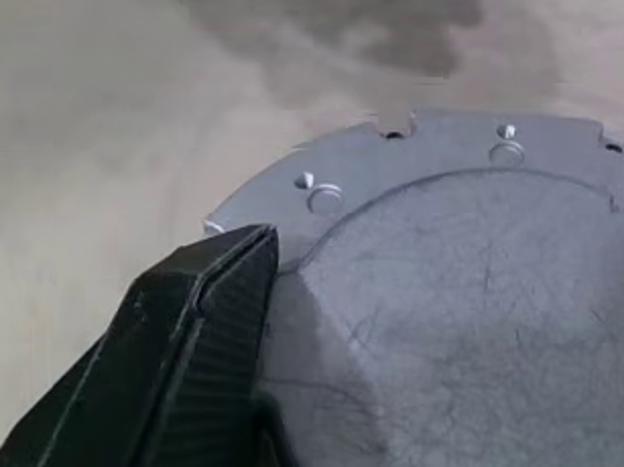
Operator: How far does the lid near (505, 344) lie from the point of view of this shot?
[A] 9.4 cm [B] 6.7 cm [C] 13.2 cm
Robot: A
Operator: Point (344, 59) — depth?
[A] 37.3 cm [B] 18.4 cm [C] 26.2 cm [D] 12.9 cm
Robot: B
Operator: How far do you reckon point (106, 197) is from the lid near (505, 344)?
[A] 9.8 cm [B] 14.0 cm [C] 20.0 cm [D] 28.7 cm
Robot: A
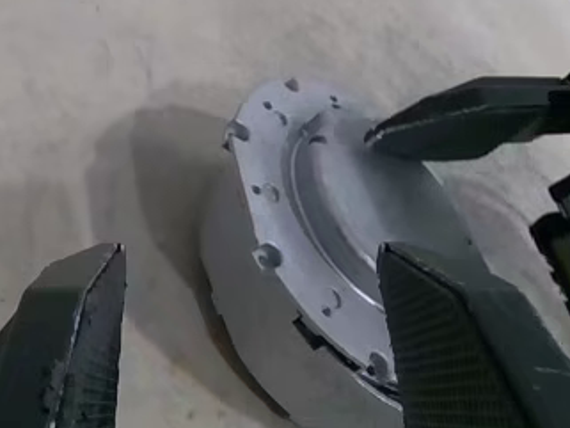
Operator: How far does point (176, 363) lie from the point of view of this shot?
[A] 8.7 cm [B] 4.9 cm [C] 15.7 cm [D] 28.1 cm
Robot: C
Operator: The motor housing near (238, 308) — depth?
[A] 15.1 cm [B] 9.4 cm
Robot: A
Operator: How far do you reckon point (176, 363) is from the motor housing near (238, 308)?
[A] 7.6 cm [B] 14.6 cm [C] 2.1 cm [D] 4.0 cm
Robot: C
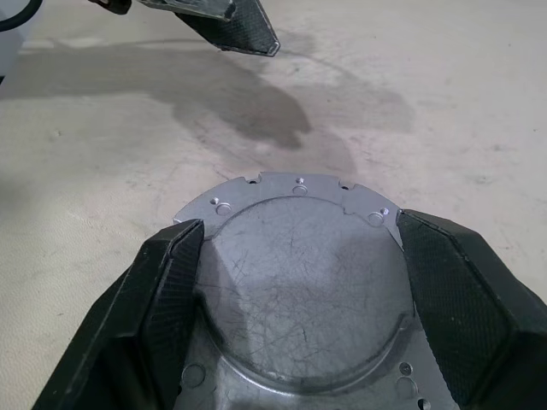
Operator: How far does point (255, 163) lie from the point of view of this shot?
[A] 33.8 cm [B] 8.9 cm [C] 17.3 cm [D] 65.9 cm
Robot: C
Operator: The lid near (298, 282) — depth?
[A] 18.5 cm [B] 2.3 cm [C] 4.7 cm [D] 9.3 cm
Robot: D
Operator: How far do you reckon the lid near (298, 282) is from point (461, 210)?
[A] 5.9 cm [B] 3.2 cm [C] 10.6 cm [D] 19.1 cm
Robot: C
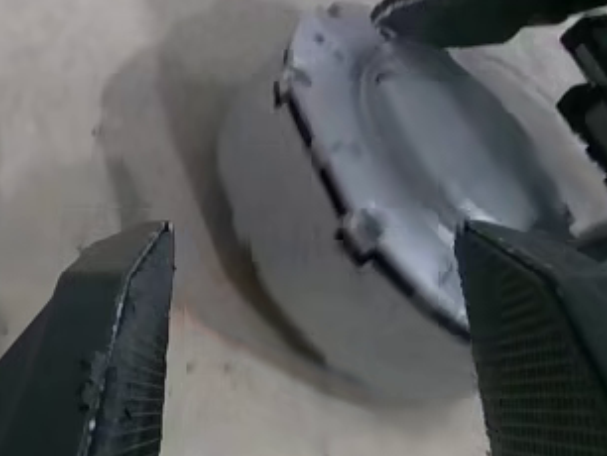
Operator: How far does the motor housing near (280, 236) lie from the point of view of this shot?
[A] 15.8 cm [B] 33.9 cm
Robot: A
Operator: Point (4, 48) — depth?
[A] 15.6 cm [B] 27.1 cm
Robot: A
Operator: How far do you reckon point (135, 199) is from the motor housing near (280, 236)?
[A] 4.8 cm [B] 3.0 cm [C] 1.9 cm [D] 7.6 cm
Robot: B
